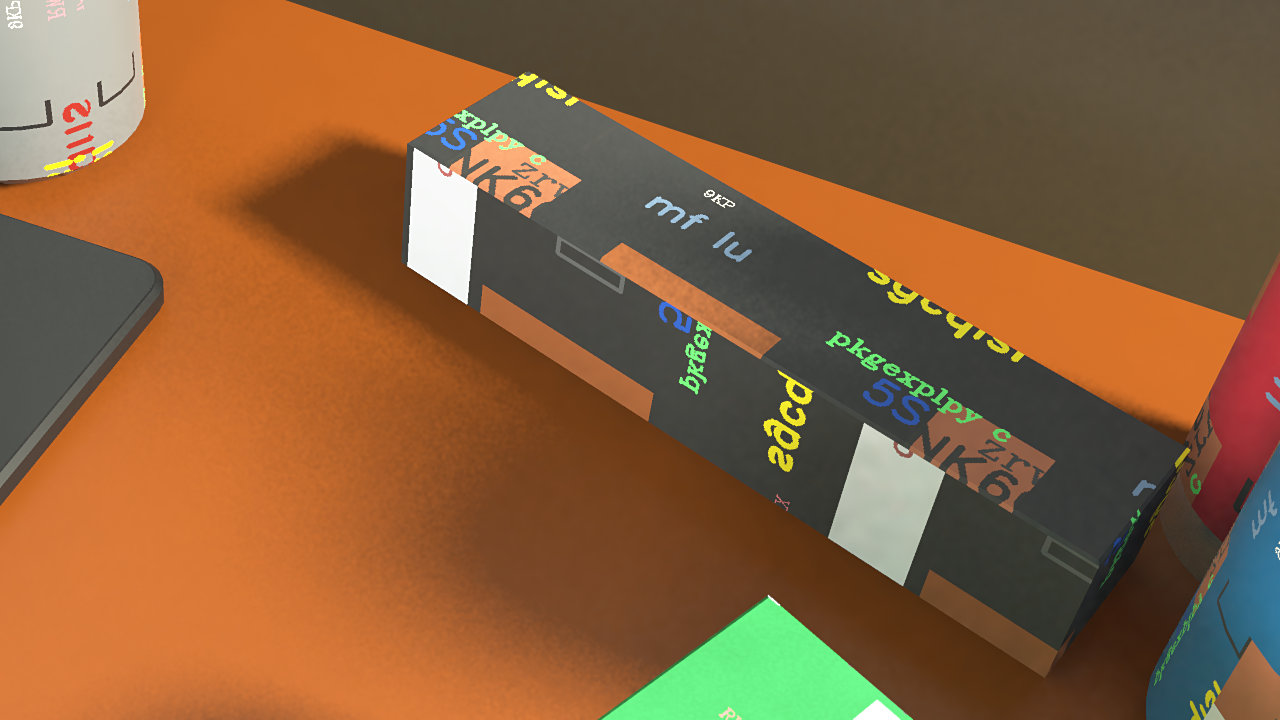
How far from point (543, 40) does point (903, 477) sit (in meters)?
0.346

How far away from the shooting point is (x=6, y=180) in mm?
461

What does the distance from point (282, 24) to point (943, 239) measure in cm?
21.0

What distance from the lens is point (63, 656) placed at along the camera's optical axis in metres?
0.365

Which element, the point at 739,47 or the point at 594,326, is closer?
the point at 594,326

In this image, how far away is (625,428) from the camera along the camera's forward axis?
0.434 meters

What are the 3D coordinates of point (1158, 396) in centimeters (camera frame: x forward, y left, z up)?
(46.8, -13.8, -1.0)

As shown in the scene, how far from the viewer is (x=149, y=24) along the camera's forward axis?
1.738 ft

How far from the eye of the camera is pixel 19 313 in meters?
0.423

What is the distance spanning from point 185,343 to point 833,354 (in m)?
0.160

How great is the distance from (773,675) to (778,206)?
0.790ft

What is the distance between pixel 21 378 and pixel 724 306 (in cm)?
16.4

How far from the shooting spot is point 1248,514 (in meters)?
0.345

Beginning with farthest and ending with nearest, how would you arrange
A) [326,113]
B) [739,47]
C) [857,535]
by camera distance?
[739,47] → [326,113] → [857,535]

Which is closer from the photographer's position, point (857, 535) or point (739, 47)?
point (857, 535)

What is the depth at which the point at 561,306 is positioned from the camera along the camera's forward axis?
434 mm

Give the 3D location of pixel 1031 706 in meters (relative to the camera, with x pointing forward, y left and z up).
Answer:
(0.389, -0.086, -0.076)

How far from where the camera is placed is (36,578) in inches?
14.89

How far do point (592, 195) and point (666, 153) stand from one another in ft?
0.090

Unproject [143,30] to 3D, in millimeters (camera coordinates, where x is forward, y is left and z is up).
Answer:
(527, 148, 99)

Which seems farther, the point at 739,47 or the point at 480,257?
the point at 739,47

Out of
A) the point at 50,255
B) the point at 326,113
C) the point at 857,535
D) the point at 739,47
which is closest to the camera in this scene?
the point at 857,535

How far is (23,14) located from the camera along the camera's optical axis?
0.430m
